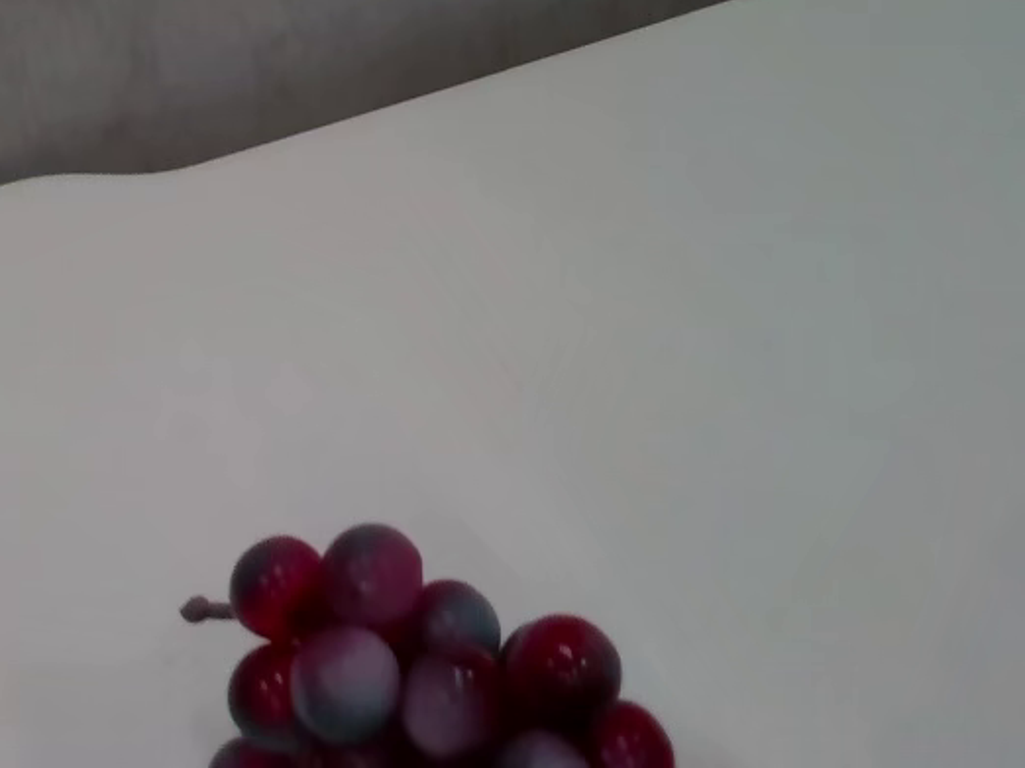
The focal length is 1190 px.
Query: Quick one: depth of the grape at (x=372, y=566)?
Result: ~217 millimetres
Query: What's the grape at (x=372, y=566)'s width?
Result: ~18 millimetres
